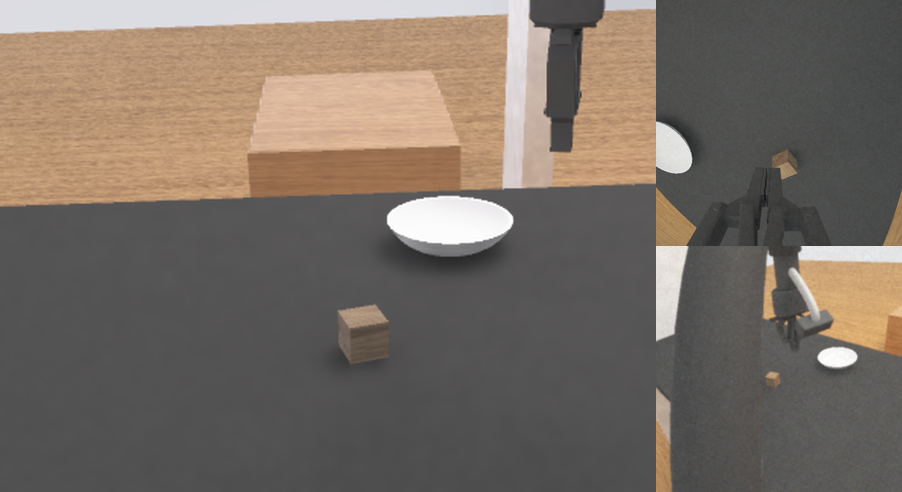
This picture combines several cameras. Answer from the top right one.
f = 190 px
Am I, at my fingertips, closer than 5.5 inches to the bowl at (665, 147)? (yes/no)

No.

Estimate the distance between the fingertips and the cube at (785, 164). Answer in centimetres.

18.2

